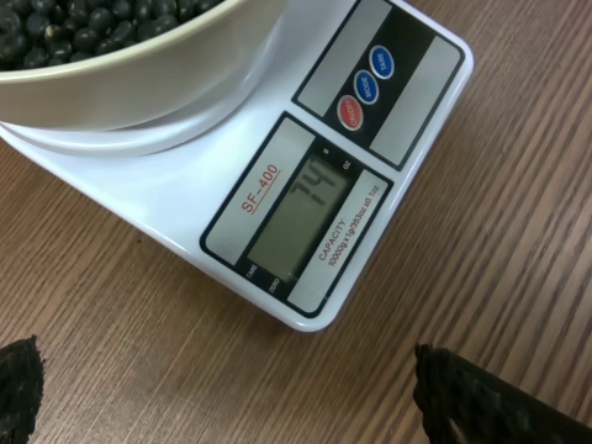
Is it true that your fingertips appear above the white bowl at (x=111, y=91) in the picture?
no
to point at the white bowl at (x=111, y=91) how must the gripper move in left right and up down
left: 29 millimeters and up: 58 millimeters
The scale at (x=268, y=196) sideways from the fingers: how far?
right: 13 millimeters
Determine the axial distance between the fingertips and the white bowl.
29 millimeters
